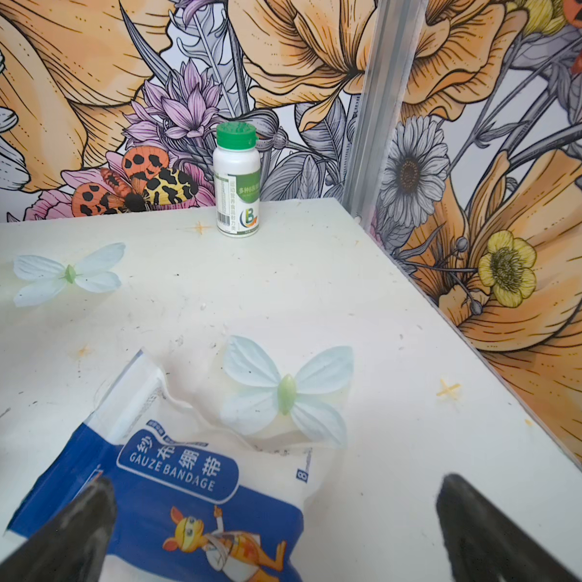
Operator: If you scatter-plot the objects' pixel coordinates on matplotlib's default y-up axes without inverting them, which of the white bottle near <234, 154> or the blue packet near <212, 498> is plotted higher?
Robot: The blue packet.
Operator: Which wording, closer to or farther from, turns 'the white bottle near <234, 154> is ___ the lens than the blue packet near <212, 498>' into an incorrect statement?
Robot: Closer to.
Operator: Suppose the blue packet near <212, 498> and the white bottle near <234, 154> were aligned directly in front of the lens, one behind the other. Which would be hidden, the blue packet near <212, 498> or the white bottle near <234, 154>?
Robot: The white bottle.
